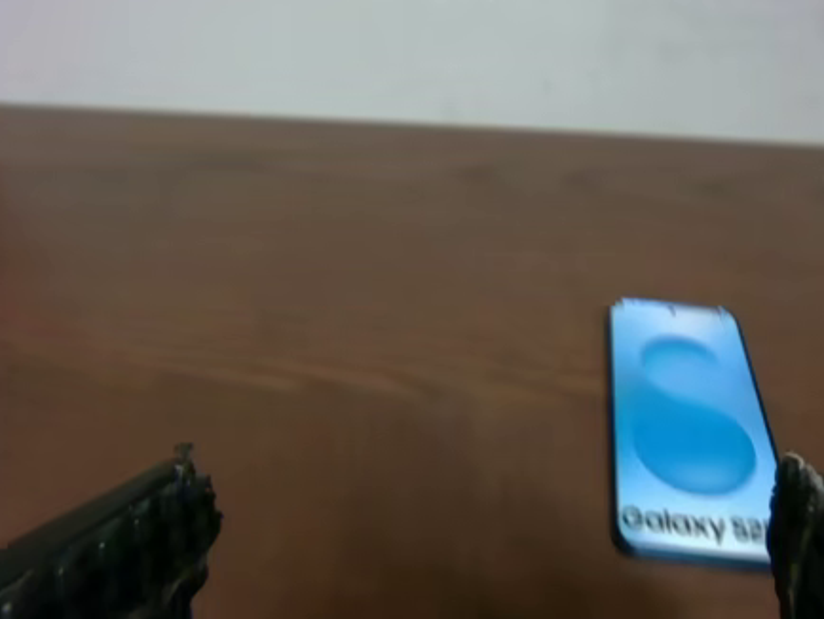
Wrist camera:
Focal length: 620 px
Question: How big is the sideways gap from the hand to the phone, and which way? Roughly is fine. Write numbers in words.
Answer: right: nine centimetres

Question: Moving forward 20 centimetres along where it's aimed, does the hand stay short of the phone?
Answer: nope

